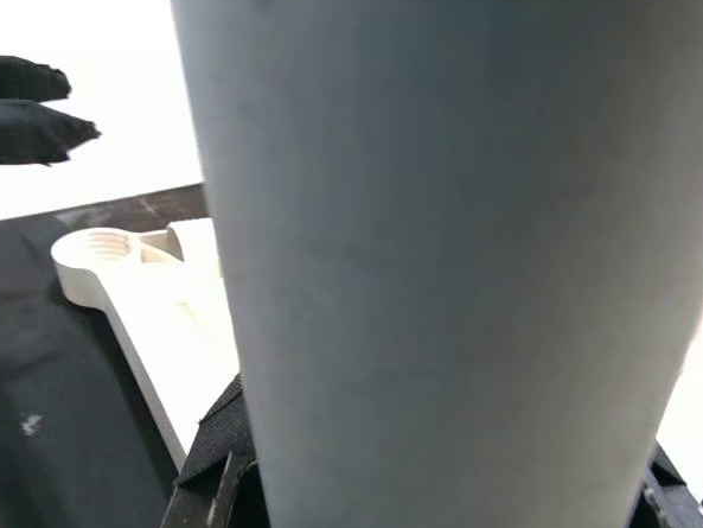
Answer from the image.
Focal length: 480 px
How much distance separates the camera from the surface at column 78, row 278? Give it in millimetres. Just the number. 347
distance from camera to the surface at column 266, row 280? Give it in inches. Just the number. 2.2
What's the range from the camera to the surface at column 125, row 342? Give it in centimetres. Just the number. 30.3
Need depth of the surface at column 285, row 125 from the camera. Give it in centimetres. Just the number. 4.9
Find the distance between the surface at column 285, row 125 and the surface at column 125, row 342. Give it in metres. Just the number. 0.294
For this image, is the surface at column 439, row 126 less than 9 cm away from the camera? yes
